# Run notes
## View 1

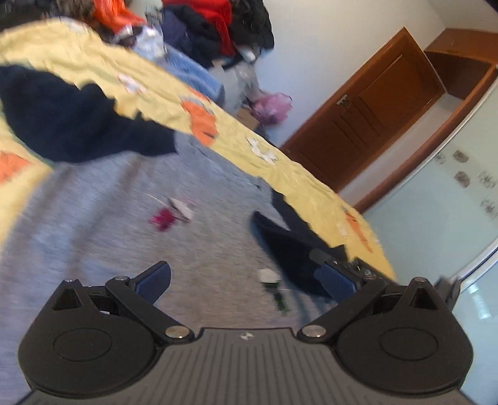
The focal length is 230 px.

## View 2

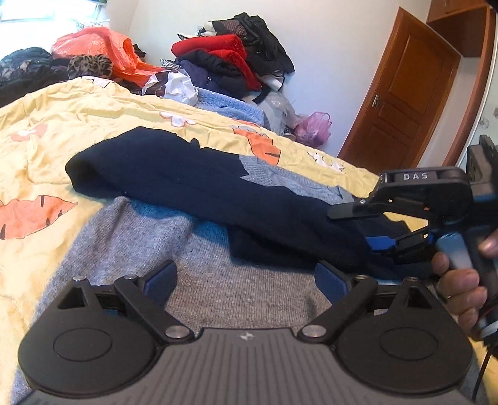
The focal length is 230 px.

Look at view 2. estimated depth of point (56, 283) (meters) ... 0.09
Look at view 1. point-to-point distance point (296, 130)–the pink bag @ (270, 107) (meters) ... 0.52
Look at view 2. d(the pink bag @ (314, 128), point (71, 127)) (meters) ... 1.85
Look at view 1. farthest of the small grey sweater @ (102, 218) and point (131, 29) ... point (131, 29)
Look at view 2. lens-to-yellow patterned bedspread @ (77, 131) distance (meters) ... 0.24
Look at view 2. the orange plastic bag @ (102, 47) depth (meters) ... 0.52
